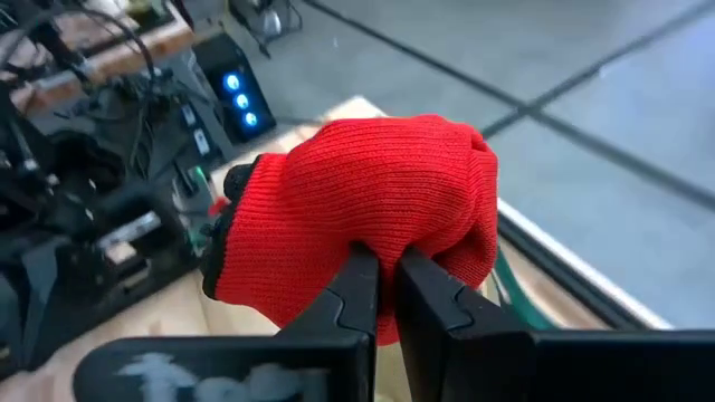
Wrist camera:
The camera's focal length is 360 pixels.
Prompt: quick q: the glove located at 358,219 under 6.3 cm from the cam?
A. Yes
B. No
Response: B

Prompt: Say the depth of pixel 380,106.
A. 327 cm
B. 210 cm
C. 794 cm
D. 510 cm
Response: B

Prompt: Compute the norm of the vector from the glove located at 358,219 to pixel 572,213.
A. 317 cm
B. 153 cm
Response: B

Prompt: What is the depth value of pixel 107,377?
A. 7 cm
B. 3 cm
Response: B

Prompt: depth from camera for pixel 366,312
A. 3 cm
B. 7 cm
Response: B

